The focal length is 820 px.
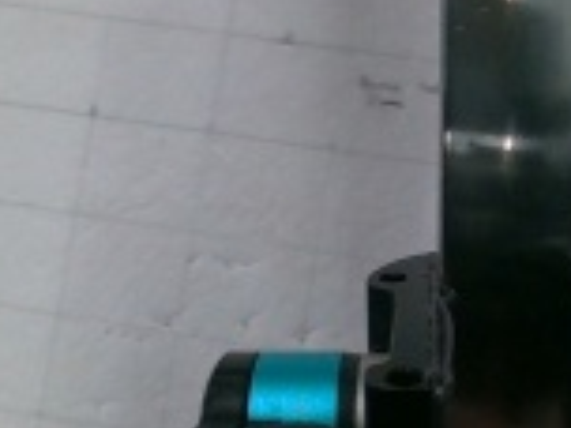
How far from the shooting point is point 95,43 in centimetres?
17.1

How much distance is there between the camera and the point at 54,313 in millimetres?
165

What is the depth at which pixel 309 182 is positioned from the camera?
158 mm

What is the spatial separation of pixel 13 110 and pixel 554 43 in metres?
0.12

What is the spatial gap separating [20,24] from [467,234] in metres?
0.12

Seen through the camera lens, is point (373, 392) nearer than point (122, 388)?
Yes

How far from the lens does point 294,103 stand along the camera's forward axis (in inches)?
6.33

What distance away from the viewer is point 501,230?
87 millimetres

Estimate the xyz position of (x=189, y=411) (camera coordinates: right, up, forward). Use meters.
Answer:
(-0.018, -0.037, 0.156)

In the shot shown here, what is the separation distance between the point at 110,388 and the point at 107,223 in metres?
0.03

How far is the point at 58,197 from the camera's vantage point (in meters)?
0.17

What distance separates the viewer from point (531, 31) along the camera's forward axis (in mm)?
83

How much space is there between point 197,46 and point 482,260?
9.5 centimetres

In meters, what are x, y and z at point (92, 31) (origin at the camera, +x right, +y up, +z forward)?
(-0.037, 0.035, 0.172)

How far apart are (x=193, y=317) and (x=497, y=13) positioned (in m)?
0.09

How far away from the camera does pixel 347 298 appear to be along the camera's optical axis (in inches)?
6.02

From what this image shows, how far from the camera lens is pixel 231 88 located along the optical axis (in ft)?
0.54

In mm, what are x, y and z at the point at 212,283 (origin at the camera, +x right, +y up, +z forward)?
(-13, -13, 159)

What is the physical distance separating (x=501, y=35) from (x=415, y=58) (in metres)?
0.07

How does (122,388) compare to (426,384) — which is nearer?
(426,384)
